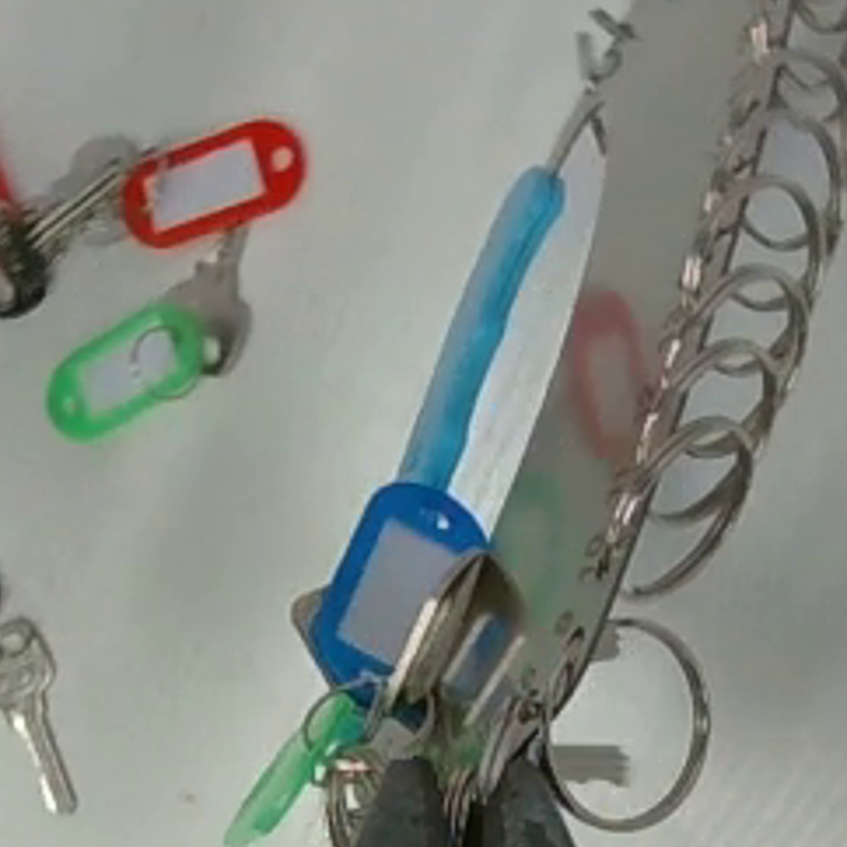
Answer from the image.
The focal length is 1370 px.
Prompt: Where the red tag at (190, 190) currently is, that's where the green tag at (145, 362) should go; what's the move in the camera's left/right, up/down and forward/back directions? Answer in m. Positive means right and up and forward.
Response: [+0.013, +0.040, -0.008]

Prompt: Is the green tag at (145, 362) more than 0.01m wide?
Response: Yep.

Prompt: Is the red tag at (190, 190) less broad than 0.009m?
Response: Nope.

